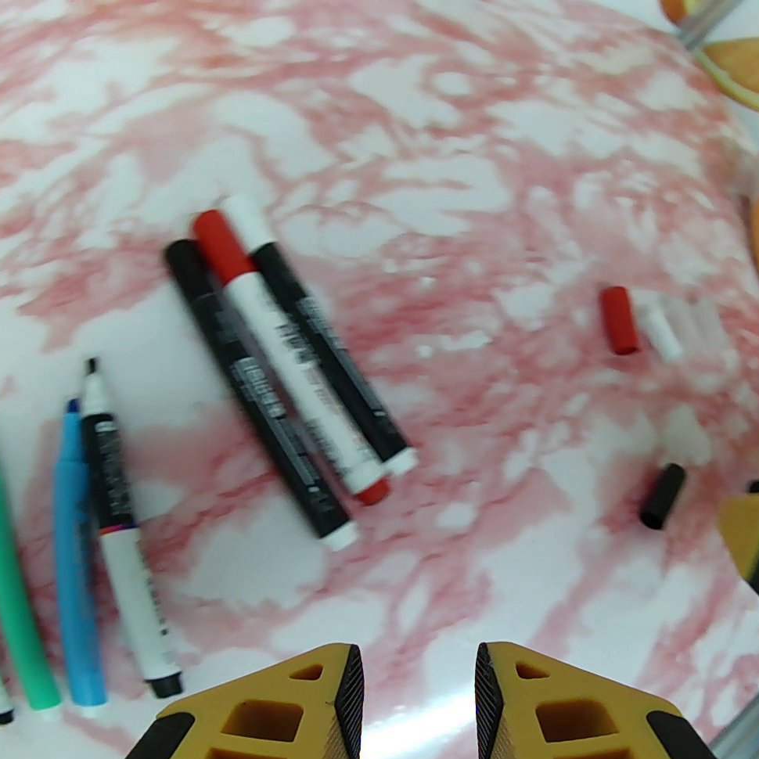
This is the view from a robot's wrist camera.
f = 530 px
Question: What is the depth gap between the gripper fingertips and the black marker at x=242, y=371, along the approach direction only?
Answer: 4.8 in.

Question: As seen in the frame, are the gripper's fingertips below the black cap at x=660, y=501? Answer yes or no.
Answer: Yes.

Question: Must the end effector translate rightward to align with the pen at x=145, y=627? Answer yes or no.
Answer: No.

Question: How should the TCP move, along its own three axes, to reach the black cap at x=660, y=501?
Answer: 5.5 in right, 3.2 in down and 5.4 in forward.

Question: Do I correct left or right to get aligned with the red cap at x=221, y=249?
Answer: Left.

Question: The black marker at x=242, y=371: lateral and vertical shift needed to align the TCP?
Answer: 2.2 in left and 0.2 in up.

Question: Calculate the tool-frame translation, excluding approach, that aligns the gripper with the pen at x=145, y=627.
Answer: 3.5 in left and 2.3 in down.

